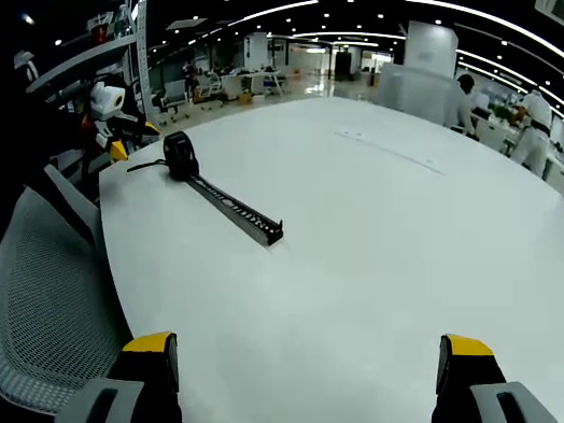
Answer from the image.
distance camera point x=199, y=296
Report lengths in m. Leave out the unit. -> 0.216
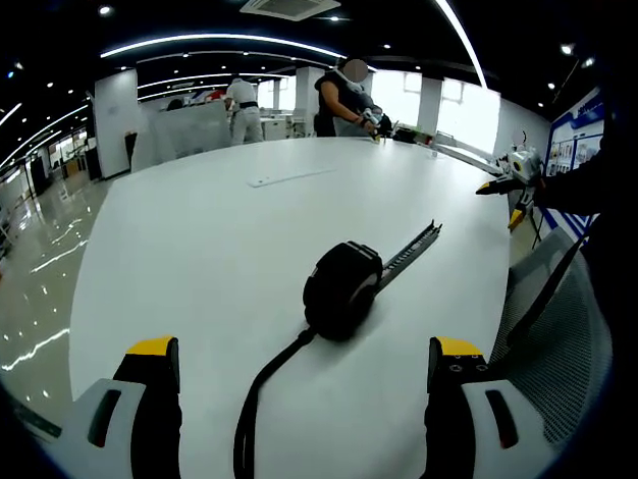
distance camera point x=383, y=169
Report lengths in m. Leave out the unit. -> 0.792
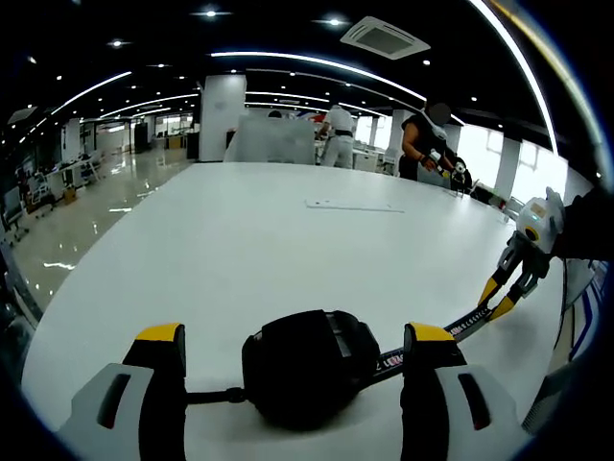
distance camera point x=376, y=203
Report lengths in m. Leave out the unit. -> 0.595
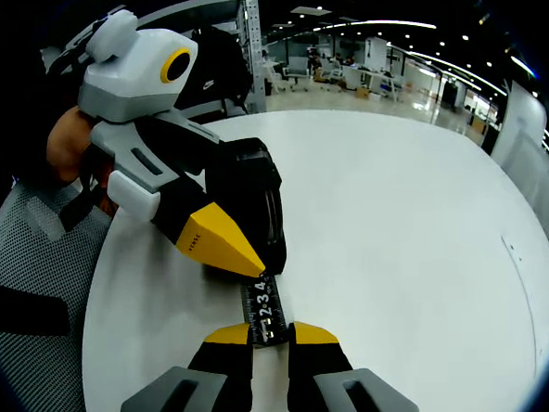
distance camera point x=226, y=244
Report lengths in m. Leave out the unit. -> 0.101
